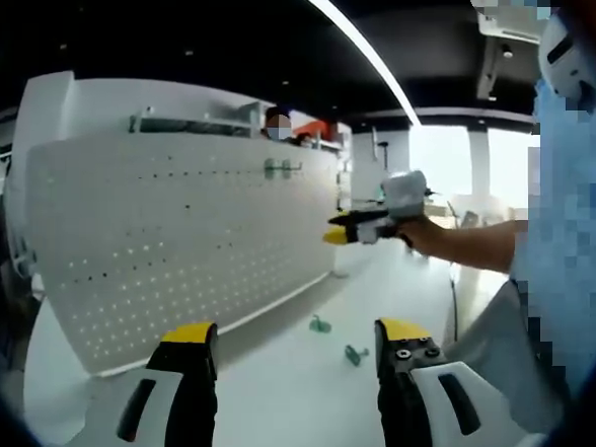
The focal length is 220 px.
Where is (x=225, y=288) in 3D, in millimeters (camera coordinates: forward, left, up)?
(379, 137, -123)

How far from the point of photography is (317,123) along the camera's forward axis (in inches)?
174.34

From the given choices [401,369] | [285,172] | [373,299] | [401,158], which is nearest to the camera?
[401,369]

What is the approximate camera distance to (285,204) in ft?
1.573

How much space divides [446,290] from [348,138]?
496.6 centimetres

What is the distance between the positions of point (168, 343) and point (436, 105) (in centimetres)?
492.9

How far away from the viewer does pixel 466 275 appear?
0.554 metres

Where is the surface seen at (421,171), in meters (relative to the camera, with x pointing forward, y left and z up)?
(0.294, -0.195, 0.081)

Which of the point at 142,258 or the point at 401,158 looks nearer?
the point at 142,258

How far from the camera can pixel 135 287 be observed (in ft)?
0.806

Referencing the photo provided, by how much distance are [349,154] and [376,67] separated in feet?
9.076

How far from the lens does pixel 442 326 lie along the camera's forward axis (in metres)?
0.346

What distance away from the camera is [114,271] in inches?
8.60

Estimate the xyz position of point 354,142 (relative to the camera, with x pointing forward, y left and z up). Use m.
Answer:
(5.011, -1.415, 2.026)

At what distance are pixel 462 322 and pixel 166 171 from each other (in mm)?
644

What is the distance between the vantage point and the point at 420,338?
7.9 cm

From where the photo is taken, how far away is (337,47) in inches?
83.15

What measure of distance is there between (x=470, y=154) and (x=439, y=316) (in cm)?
517.5

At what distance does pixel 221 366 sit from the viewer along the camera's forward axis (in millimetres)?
286

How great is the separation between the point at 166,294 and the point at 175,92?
9.739ft

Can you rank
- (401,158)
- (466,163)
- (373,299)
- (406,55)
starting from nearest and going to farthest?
(373,299) → (406,55) → (466,163) → (401,158)

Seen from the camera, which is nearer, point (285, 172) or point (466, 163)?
point (285, 172)

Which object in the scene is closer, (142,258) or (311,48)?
(142,258)
